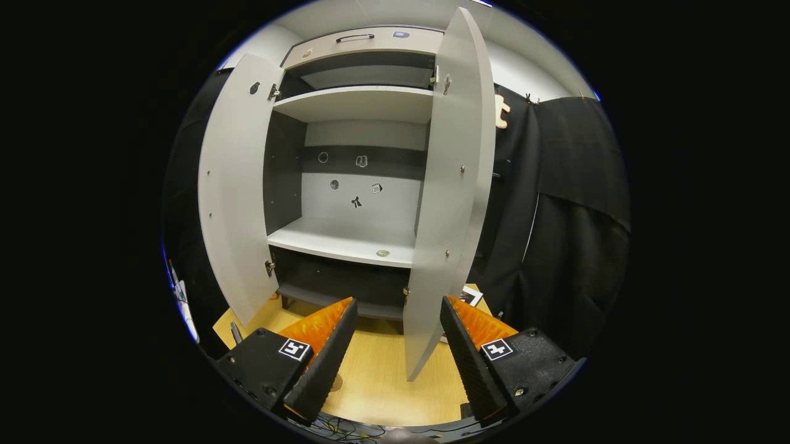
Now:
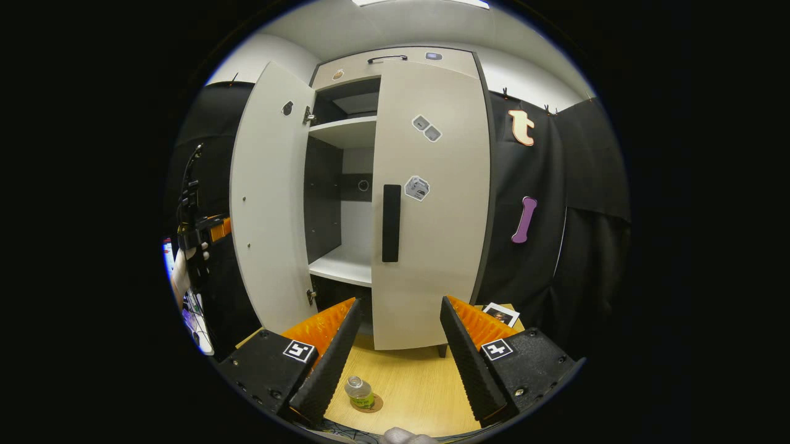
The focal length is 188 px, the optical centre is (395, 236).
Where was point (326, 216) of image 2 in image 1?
[286, 187]
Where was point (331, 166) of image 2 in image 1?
[293, 139]
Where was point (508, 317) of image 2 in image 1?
[470, 296]
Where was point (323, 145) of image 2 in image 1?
[286, 119]
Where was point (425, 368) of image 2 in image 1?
[383, 344]
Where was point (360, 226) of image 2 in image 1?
[320, 198]
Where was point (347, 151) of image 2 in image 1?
[311, 124]
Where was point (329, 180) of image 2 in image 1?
[291, 153]
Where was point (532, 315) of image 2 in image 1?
[502, 298]
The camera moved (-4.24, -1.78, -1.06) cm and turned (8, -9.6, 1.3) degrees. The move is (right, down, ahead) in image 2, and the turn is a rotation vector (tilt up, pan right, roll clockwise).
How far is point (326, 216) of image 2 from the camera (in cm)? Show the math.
Same point in image 1: (286, 187)
Lens distortion: too large to triangulate
Estimated depth ≈ 62.6 cm
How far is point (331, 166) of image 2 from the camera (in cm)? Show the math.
Same point in image 1: (293, 139)
Lens distortion: too large to triangulate
Estimated depth ≈ 60.8 cm
